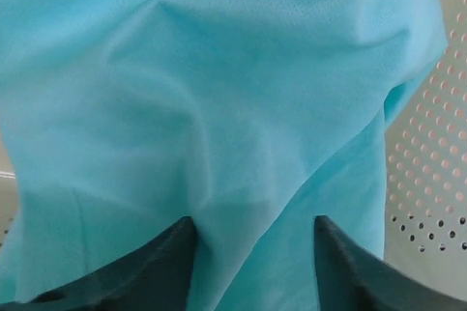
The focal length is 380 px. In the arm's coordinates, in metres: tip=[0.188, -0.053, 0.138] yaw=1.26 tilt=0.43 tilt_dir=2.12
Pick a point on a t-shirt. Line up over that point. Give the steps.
T-shirt: pixel (204, 70)
Where the gripper would land: (245, 200)
Gap right in the picture ≈ -0.010 m
Gap up in the picture ≈ 0.052 m
Picture right, in the arm's axes = (cos(yaw), sin(yaw)) = (cos(1.26), sin(1.26)) = (0.306, 0.952)
Picture up, in the arm's axes = (-sin(yaw), cos(yaw)) = (-0.952, 0.306)
Move = gap right × picture right + gap up × picture up = -0.010 × (0.306, 0.952) + 0.052 × (-0.952, 0.306) = (-0.053, 0.006) m
Goal = tip + move = (0.188, -0.053) + (-0.053, 0.006) = (0.135, -0.047) m
Distance to move = √((-0.053)² + 0.006²) = 0.053 m
Lined up before the move (within 0.02 m)? 0.053 ≥ 0.02, so no
